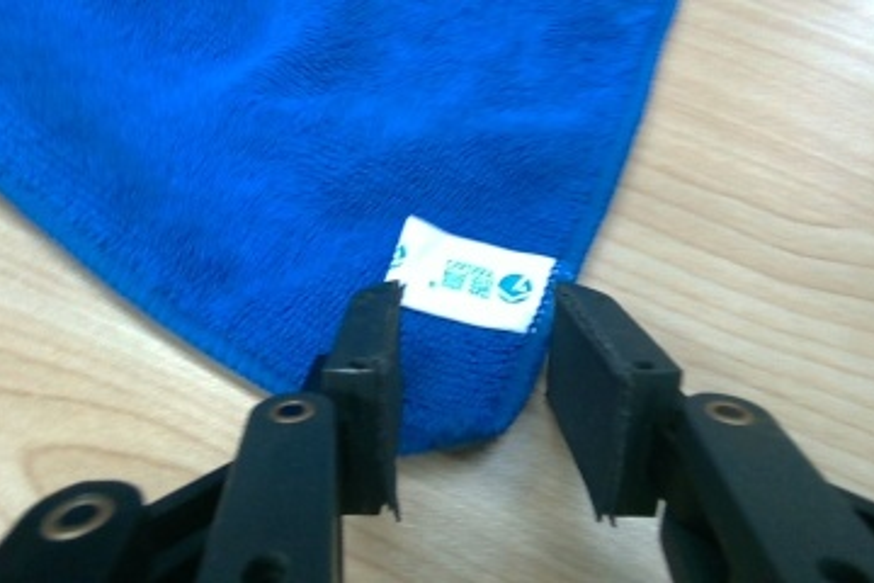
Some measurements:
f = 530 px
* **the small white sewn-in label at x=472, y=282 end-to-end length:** 0.030 meters.
